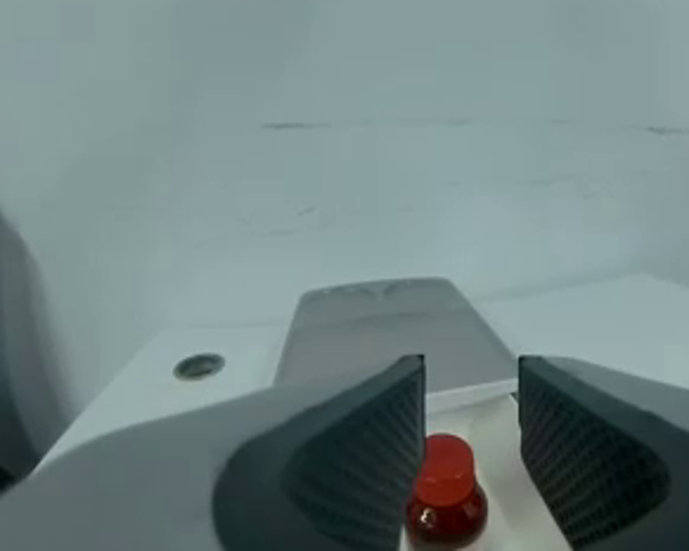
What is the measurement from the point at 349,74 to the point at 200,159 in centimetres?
26.2

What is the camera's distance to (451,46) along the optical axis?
47.8 cm

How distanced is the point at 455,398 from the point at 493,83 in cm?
49.8

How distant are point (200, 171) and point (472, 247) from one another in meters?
0.45

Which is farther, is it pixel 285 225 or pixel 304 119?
pixel 285 225

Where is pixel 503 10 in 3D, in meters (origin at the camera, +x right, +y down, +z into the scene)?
(0.242, -0.447, 0.451)

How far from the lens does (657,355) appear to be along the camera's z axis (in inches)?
13.14

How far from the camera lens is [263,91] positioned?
20.15 inches

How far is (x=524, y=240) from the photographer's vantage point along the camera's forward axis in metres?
0.57

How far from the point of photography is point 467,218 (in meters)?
0.56

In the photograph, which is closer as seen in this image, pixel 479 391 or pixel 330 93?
pixel 479 391

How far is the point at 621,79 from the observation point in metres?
0.47

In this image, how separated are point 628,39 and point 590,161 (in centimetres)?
28.6

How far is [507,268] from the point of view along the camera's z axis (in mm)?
589

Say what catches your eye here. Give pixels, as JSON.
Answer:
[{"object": "bottle", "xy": [446, 516]}]

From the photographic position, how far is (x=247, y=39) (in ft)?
1.60

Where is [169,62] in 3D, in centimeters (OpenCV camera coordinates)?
(-29.1, -30.3, 50.0)

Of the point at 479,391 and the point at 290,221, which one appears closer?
the point at 479,391
